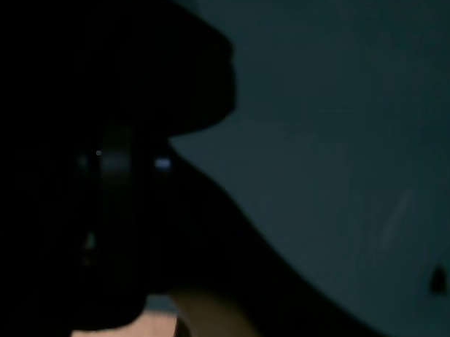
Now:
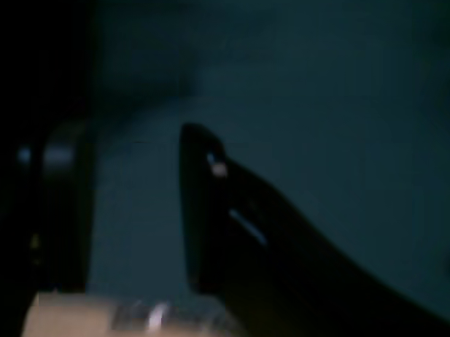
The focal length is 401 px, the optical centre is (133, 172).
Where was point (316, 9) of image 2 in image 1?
out of view
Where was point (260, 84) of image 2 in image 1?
[290, 76]
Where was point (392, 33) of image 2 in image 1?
[425, 40]
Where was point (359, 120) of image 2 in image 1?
[374, 130]
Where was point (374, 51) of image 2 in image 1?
[404, 57]
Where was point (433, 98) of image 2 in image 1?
[442, 115]
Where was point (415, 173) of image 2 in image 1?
[409, 190]
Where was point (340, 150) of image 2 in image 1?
[351, 160]
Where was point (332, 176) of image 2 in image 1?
[338, 187]
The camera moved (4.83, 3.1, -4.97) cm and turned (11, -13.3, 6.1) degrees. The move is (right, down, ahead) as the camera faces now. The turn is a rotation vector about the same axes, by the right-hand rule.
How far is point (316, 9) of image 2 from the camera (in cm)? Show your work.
In image 1: out of view, so can't triangulate
Depth by eye ≈ 24.4 cm
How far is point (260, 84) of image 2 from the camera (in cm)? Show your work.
In image 1: (290, 76)
Lens distortion: small
Corrected for the turn = (290, 76) rotated by (-11, 13.3, -6.1) degrees = (394, 125)
Disparity in x = 394 − 260 = 134 px
Pixels from centre = 394 − 133 = 261 px
Depth = (focal length × move right − pixels from centre × move ahead) / disparity = (401 × 4.83 − 261 × (-4.97)) / 134 = (1936.83 − (-1297.17)) / 134 = 3234 / 134 = 24.1 cm
